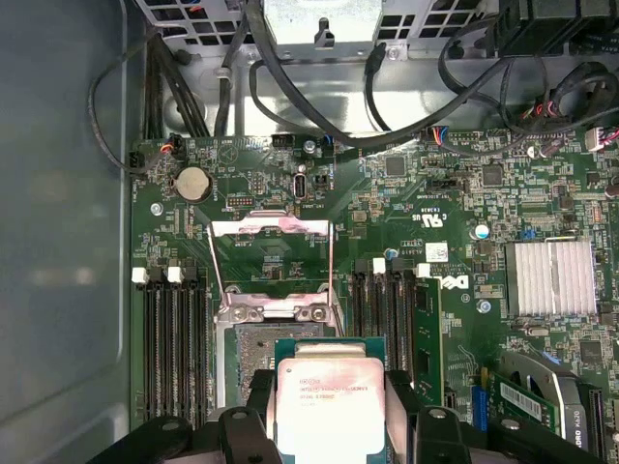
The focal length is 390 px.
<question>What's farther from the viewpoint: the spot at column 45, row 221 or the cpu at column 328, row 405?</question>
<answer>The spot at column 45, row 221</answer>
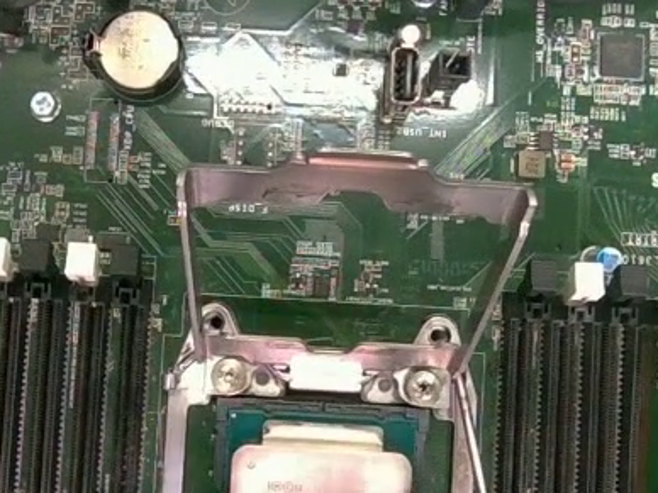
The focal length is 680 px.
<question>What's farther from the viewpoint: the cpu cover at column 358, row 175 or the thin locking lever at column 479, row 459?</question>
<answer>The thin locking lever</answer>
